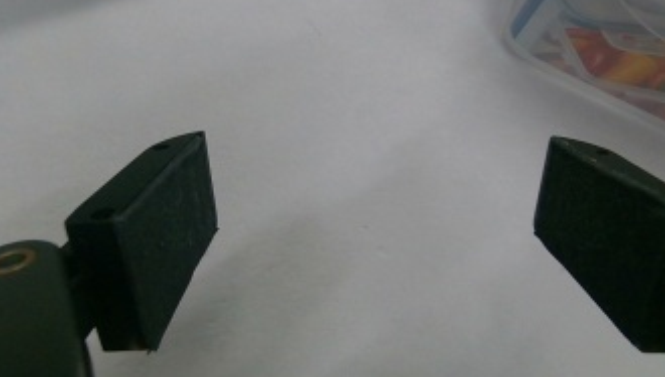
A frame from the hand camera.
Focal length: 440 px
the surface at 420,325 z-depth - 5in
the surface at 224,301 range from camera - 5in
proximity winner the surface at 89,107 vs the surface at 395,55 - the surface at 89,107
